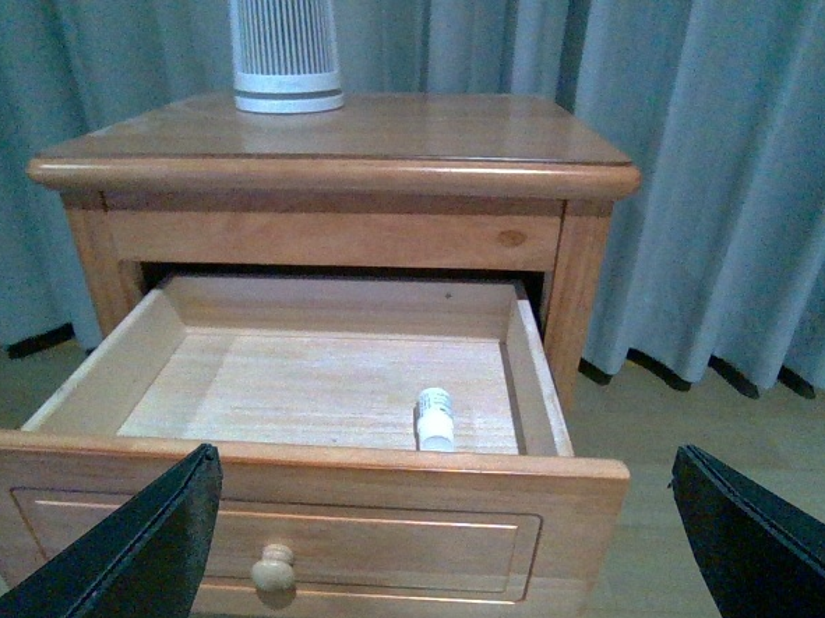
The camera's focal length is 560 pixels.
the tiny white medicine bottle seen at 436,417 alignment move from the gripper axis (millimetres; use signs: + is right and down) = [18, 170]
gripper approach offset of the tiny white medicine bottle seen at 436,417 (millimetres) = 233
